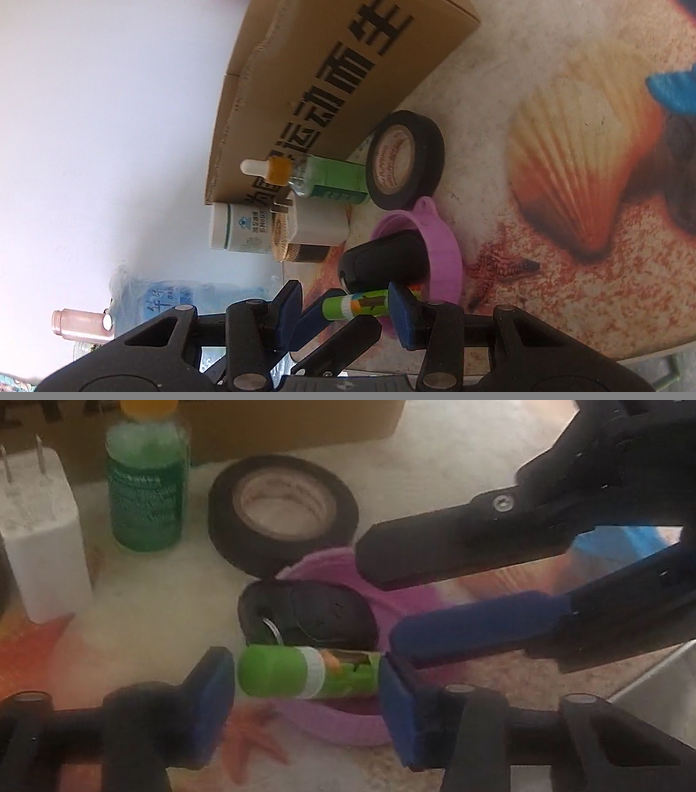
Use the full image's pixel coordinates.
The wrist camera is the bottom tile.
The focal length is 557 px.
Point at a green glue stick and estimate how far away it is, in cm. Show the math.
Location: (306, 673)
Endpoints: (307, 700), (309, 646)
Apparent size = √((309 - 307)² + (700 - 646)²) = 54 px
True size ≈ 1.5 cm
Distance = focal length · true size / apparent size = 557 · 1.5 / 54 = 15.5 cm
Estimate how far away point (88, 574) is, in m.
0.19
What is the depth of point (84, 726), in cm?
8.6
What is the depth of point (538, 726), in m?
0.09
